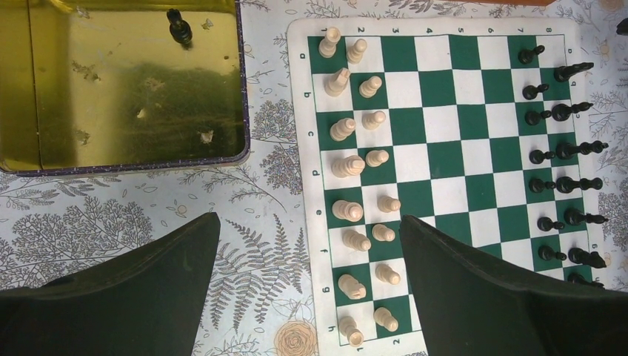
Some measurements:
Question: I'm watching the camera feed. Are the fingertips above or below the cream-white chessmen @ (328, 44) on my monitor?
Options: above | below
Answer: below

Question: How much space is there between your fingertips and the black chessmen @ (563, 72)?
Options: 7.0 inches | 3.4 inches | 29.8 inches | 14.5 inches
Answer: 14.5 inches

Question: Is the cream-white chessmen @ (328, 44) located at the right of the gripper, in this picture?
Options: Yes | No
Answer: Yes

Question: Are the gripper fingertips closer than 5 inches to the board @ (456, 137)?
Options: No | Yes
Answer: No

